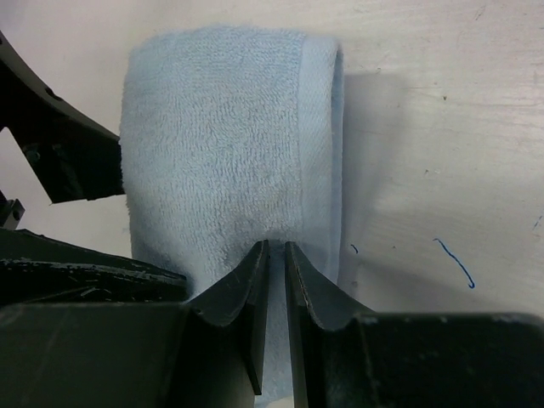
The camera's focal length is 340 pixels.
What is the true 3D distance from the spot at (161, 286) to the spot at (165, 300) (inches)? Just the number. 0.3
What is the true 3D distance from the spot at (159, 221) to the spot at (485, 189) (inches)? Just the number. 5.3
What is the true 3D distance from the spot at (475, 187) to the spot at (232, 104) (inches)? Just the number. 4.0
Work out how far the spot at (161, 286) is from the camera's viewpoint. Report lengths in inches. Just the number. 5.3
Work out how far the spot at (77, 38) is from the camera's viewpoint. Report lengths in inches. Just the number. 12.8
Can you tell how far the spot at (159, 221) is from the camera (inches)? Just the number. 5.8
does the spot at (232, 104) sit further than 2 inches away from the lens yes
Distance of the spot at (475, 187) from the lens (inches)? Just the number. 5.1
